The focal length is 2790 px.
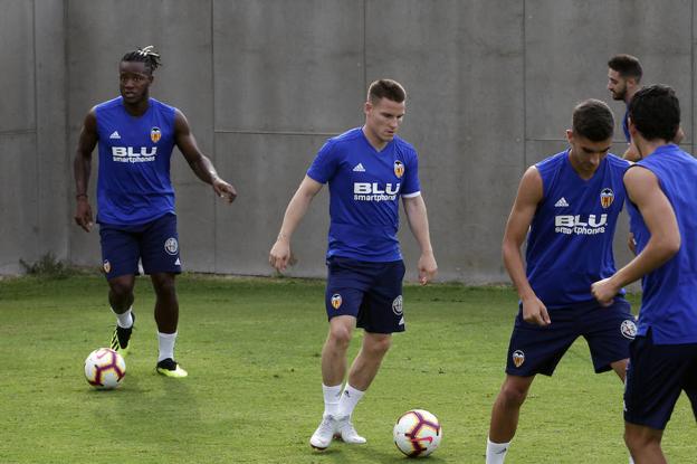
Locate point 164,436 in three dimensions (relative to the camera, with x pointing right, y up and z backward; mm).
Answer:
(-1098, -1221, -16672)

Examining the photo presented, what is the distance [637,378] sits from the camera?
452 inches

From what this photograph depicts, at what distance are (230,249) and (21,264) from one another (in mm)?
2342

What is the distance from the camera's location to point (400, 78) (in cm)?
2978

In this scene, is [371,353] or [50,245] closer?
[371,353]

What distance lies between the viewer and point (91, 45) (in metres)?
31.9

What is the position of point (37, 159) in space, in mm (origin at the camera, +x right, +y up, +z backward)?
(-3506, 818, -31453)

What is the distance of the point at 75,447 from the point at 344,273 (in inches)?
72.8

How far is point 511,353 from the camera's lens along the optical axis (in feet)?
45.0

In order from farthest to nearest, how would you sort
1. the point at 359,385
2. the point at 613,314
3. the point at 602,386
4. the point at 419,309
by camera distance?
the point at 419,309
the point at 602,386
the point at 359,385
the point at 613,314

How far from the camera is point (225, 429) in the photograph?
670 inches

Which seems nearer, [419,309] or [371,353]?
[371,353]

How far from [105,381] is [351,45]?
1120 centimetres

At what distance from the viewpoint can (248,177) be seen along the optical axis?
101 feet

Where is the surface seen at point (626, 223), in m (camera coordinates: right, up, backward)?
(2.85, 0.09, -28.62)

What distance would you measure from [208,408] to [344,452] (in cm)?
261

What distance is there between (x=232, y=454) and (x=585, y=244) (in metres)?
2.91

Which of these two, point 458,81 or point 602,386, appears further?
point 458,81

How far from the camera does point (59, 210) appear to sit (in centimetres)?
3206

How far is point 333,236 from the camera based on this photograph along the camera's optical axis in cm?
1650

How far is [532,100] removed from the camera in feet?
95.6

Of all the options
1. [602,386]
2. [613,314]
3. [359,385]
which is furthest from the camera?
[602,386]

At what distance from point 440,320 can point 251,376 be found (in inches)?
210
